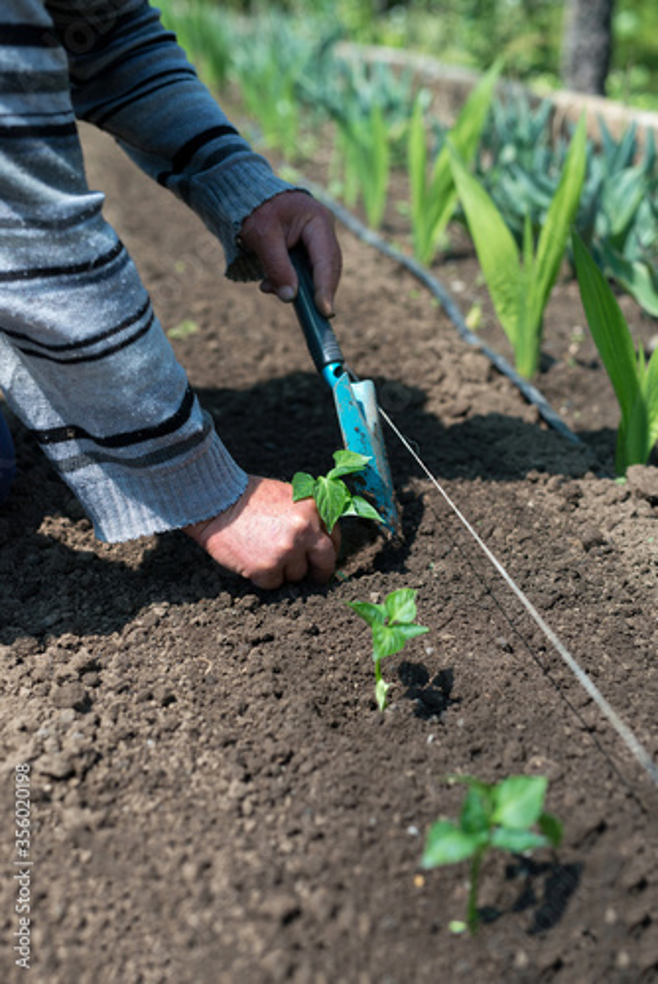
<question>is the camera less than 230 centimetres away from the trowel blade
Reply YES or NO.</question>
<answer>YES.</answer>
<question>is the camera less than 50 centimetres away from the small green seedling near <491, 829>
Reply YES or NO.</question>
<answer>NO.</answer>
<question>is the camera less than 190 centimetres away from the blue garden trowel
Reply YES or NO.</question>
<answer>YES.</answer>
<question>is the camera less than 200 centimetres away from the sweater cuff near <160, 494>
Reply YES or NO.</question>
<answer>YES.</answer>
<question>is the camera less than 180 centimetres away from the spot at <430, 683>
Reply YES or NO.</question>
<answer>YES.</answer>
